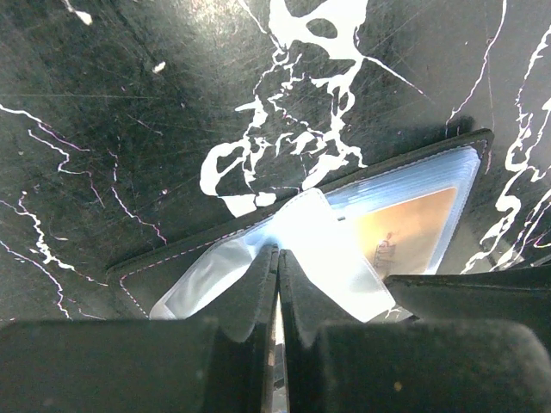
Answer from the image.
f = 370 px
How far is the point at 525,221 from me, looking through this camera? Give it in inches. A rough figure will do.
10 in, roughly.
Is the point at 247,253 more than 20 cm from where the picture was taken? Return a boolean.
false
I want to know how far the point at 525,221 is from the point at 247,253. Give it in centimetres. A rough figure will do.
Best guess: 21 cm.
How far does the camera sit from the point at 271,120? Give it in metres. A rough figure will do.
The camera is 0.11 m from the point at 271,120.
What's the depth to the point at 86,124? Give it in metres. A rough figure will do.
About 0.09 m from the camera.
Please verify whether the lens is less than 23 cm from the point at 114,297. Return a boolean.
true
